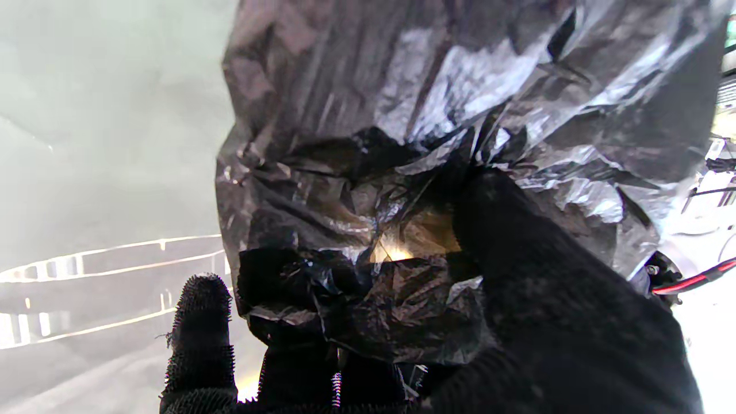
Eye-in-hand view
the spot at 485,140 or the spot at 81,156 nearer to camera
Reply in plain English.
Depth-wise, of the spot at 485,140 and the spot at 81,156, the nearer is the spot at 485,140.

Looking at this photo, what's the depth of the spot at 380,269? Reply in plain English.
The image puts the spot at 380,269 at a depth of 0.101 m.

In this image, is the spot at 115,398 over 0.7 m away from the camera?
no

How much is the distance from the spot at 115,398 to the spot at 497,130? Reply in plain English.
The distance from the spot at 115,398 to the spot at 497,130 is 0.662 m.

Tell me the distance from the viewpoint to the spot at 31,49. Reply in plain English.
The z-distance from the camera to the spot at 31,49 is 0.345 m.

Who is nearer to the camera, the spot at 497,130 or the spot at 75,326? Reply in plain English.
Between the spot at 497,130 and the spot at 75,326, the one more in the foreground is the spot at 497,130.

What's the as-the-crow-flies distance from the spot at 380,269 to the spot at 485,140? Reply in plain English.
The straight-line distance between the spot at 380,269 and the spot at 485,140 is 0.050 m.

